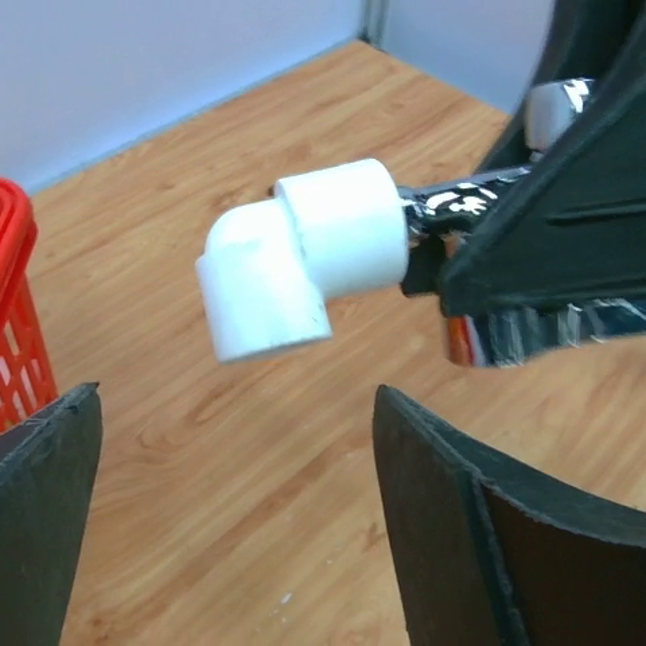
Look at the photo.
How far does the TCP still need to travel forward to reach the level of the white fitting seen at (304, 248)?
roughly 31 mm
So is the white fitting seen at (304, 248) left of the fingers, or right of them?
right
